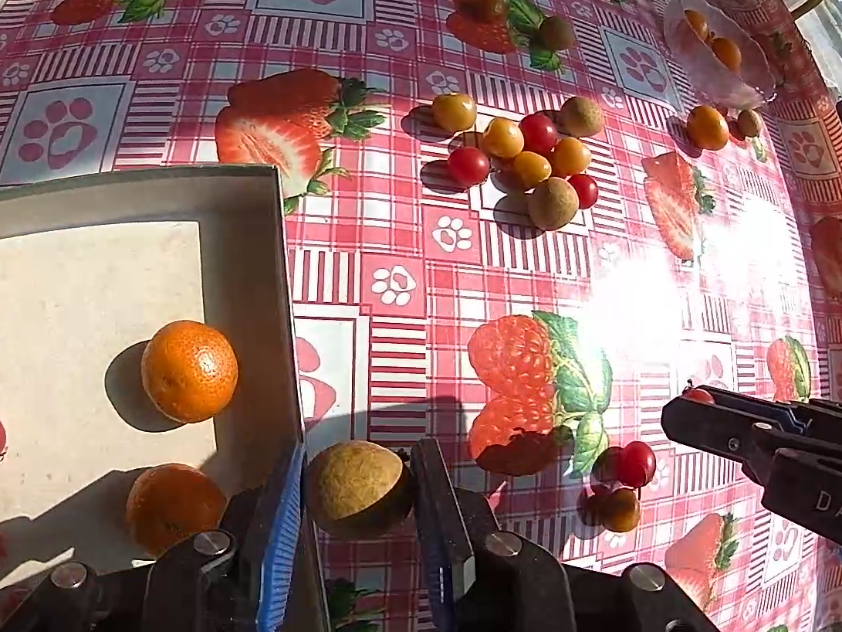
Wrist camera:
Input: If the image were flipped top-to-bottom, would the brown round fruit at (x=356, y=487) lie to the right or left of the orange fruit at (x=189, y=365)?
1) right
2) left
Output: 1
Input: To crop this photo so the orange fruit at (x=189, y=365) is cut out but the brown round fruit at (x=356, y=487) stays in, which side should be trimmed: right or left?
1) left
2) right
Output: 1
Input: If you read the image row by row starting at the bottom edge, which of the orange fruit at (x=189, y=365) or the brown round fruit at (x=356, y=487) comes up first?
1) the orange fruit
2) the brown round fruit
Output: 2
